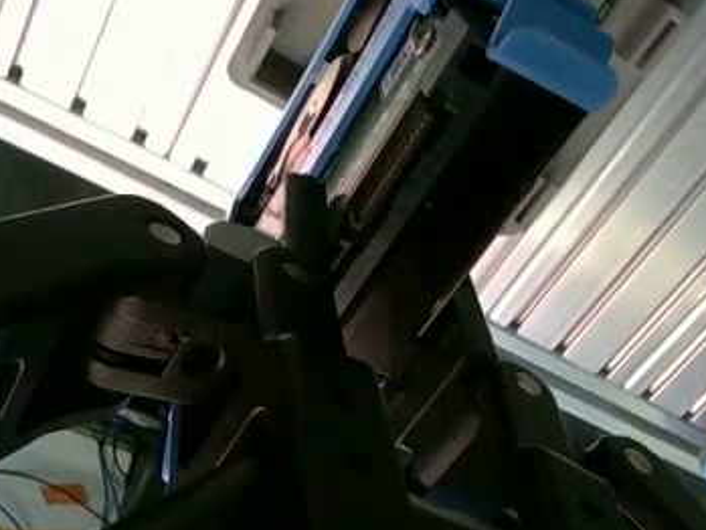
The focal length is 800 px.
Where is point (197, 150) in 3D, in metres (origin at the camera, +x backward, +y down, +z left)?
(-0.494, -0.070, 0.096)

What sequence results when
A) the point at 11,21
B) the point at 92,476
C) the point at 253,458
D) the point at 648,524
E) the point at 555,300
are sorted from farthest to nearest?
the point at 92,476, the point at 555,300, the point at 11,21, the point at 648,524, the point at 253,458

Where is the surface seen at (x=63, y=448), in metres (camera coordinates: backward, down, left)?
(-1.474, 0.348, 0.551)

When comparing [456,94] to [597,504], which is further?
[456,94]

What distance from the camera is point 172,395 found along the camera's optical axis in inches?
4.34

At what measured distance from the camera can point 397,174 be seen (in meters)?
0.133

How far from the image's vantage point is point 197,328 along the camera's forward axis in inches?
4.27

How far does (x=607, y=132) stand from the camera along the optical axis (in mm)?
495

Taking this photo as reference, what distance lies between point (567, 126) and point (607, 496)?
0.054 metres

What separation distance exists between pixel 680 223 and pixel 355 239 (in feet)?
1.451

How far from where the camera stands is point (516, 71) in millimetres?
116

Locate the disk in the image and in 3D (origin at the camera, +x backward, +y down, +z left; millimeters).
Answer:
[399,142], at (-136, -20, -8)

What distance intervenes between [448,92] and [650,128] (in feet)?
1.326

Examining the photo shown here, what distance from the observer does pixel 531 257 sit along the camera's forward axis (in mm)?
534

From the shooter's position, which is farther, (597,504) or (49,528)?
(49,528)

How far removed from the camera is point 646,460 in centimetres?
12.5

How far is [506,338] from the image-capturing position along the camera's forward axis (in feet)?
1.847

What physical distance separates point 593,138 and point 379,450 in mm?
437
